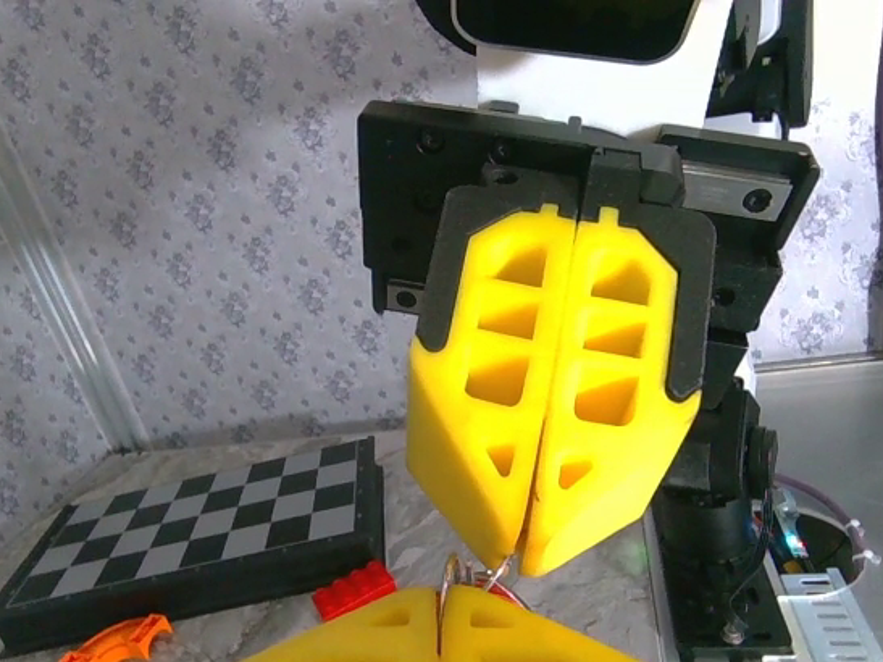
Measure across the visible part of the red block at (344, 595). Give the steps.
True size ~ 6.2 cm
Opposite edges: (317, 609), (387, 573)
Size in pixels = sqrt((387 - 317)**2 + (609 - 573)**2) = 79 px
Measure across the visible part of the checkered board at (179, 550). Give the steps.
True size ~ 36.1 cm
Opposite edges: (2, 590), (381, 505)
Size in pixels = sqrt((381 - 2)**2 + (590 - 505)**2) = 388 px
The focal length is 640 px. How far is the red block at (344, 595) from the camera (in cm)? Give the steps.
Depth = focal length * true size / size in pixels = 640 * 6.2 / 79 = 50.2 cm
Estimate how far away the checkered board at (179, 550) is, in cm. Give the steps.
Depth = focal length * true size / size in pixels = 640 * 36.1 / 388 = 59.5 cm
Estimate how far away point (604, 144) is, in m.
0.14
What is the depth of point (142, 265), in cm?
84.3
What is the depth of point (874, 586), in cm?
43.3
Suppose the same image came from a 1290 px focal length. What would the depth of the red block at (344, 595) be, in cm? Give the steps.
Depth = focal length * true size / size in pixels = 1290 * 6.2 / 79 = 101.2 cm
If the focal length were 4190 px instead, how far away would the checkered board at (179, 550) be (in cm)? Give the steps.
Depth = focal length * true size / size in pixels = 4190 * 36.1 / 388 = 389.8 cm
